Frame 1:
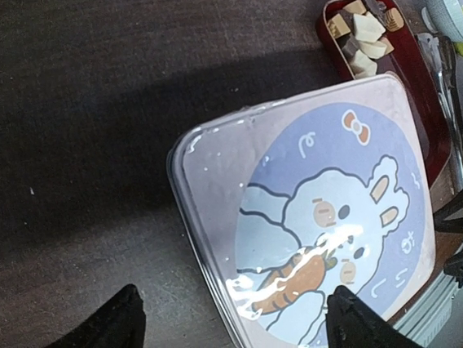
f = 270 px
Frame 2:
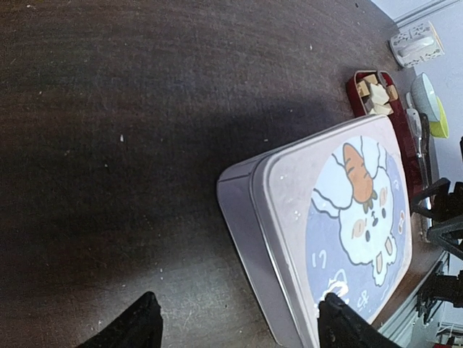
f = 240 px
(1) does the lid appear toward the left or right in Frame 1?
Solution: right
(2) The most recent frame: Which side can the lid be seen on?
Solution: right
